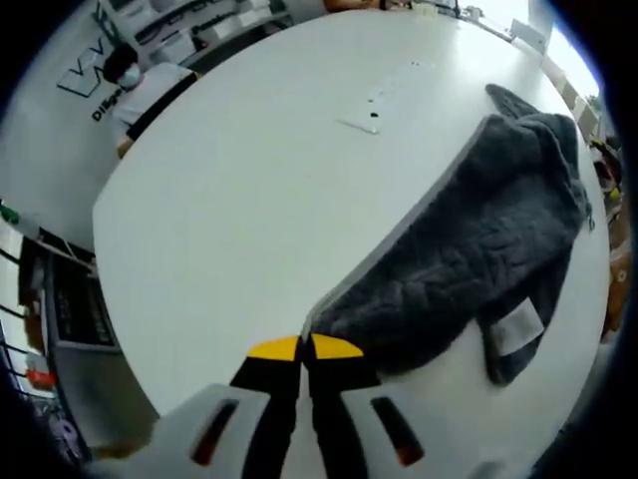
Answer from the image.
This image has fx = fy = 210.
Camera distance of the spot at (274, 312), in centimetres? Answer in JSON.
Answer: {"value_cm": 17.3}
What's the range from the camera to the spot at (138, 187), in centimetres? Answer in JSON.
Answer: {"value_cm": 30.5}
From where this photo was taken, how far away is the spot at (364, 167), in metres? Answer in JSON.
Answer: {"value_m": 0.204}
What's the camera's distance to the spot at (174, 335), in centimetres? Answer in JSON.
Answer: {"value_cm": 18.3}
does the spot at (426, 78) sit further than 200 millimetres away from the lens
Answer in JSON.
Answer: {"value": true}
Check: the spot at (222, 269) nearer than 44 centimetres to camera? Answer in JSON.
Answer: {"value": true}
